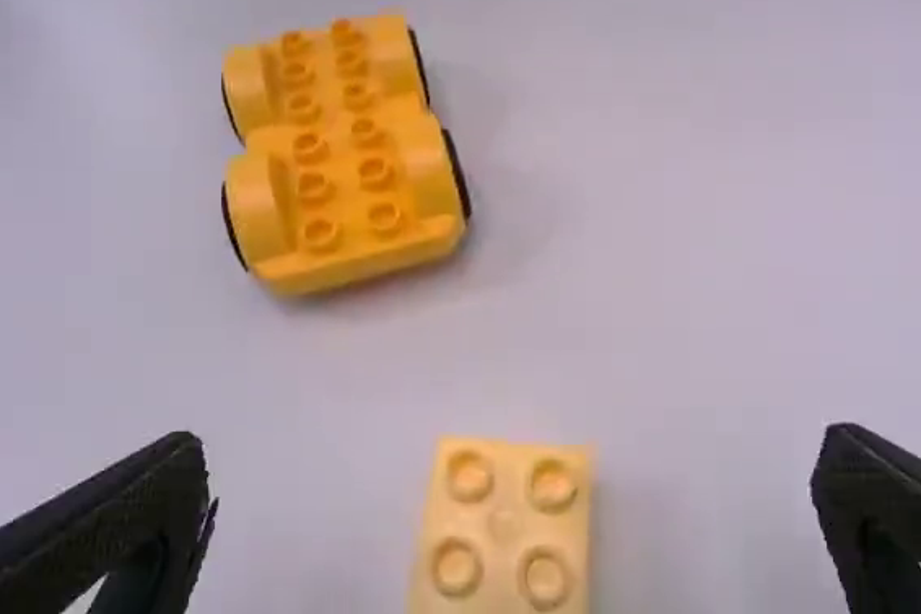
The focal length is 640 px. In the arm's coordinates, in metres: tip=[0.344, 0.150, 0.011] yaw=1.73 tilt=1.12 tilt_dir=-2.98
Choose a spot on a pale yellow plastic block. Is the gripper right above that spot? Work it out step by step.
Pale yellow plastic block: pixel (501, 549)
Spot straight below the gripper: (518, 520)
Gap right in the image ≈ -0.003 m
Gap up in the image ≈ -0.005 m
Image right, in the arm's axes = (cos(yaw), sin(yaw)) = (cos(1.73), sin(1.73)) = (-0.159, 0.987)
Image up, in the arm's axes = (-sin(yaw), cos(yaw)) = (-0.987, -0.159)
Move = gap right * image right + gap up * image up = -0.003 * (-0.159, 0.987) + (-0.005) * (-0.987, -0.159) = (0.005, -0.002) m
Target = tip + move = (0.344, 0.150) + (0.005, -0.002) = (0.349, 0.148) m
Distance to move = sqrt(0.005^2 + (-0.002)^2) = 0.005 m
Lined up (within 0.02 m)? 0.005 < 0.02, so yes
